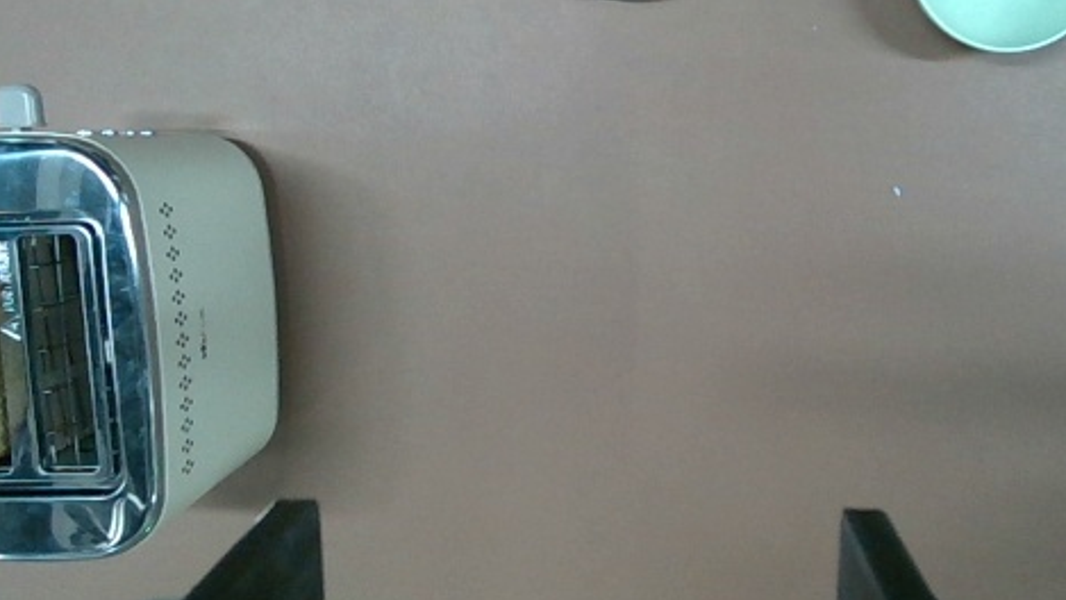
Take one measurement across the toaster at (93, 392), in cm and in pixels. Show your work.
Actual size ≈ 25.0 cm
Edges: (81, 131), (101, 556)
Size in the image = √((101 - 81)² + (556 - 131)²) = 425 px
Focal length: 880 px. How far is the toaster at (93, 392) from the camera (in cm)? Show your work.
Depth = focal length × actual size / size in the image = 880 × 25.0 / 425 = 51.8 cm
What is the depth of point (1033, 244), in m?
0.646
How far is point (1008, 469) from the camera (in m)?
0.663
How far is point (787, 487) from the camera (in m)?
0.672
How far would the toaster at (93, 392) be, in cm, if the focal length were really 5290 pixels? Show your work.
Depth = focal length × actual size / size in the image = 5290 × 25.0 / 425 = 311.2 cm
